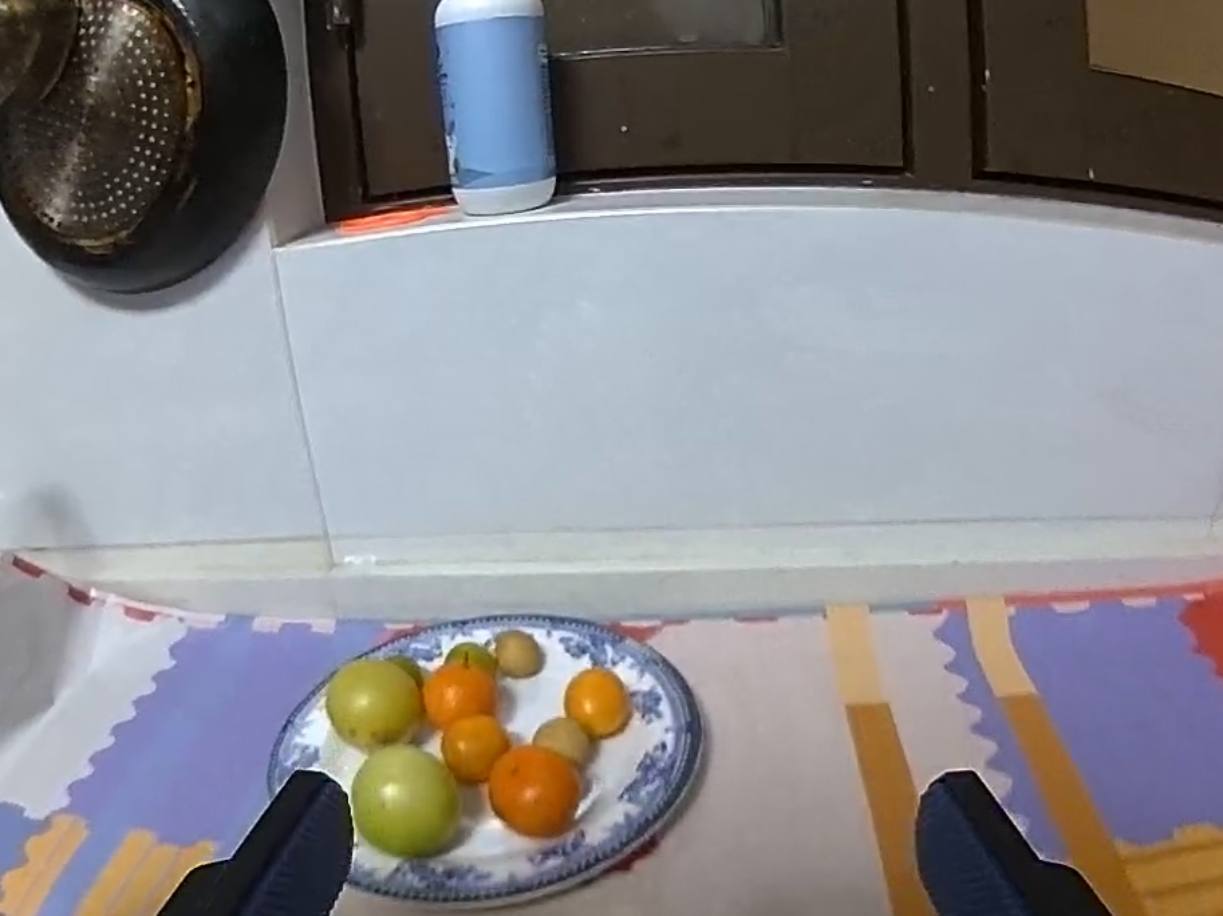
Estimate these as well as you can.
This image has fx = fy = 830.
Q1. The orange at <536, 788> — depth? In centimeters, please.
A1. Roughly 34.0 centimeters.

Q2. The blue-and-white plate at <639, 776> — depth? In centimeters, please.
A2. Roughly 37.6 centimeters.

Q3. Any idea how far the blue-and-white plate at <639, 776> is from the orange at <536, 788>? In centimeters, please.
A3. Roughly 5.7 centimeters.

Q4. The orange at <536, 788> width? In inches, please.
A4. Roughly 1.6 inches.

